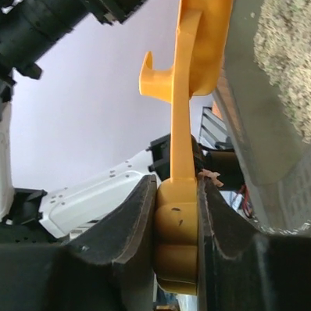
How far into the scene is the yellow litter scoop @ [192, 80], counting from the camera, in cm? Maybe 19.1 cm.
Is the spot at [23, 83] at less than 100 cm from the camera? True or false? True.
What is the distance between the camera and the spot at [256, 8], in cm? That's 44.0 cm.
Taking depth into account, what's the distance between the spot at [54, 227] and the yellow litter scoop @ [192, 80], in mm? Around 395 mm.
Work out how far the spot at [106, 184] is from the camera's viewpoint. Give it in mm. The spot at [106, 184] sits about 503 mm away.
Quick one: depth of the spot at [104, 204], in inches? About 20.0 in.
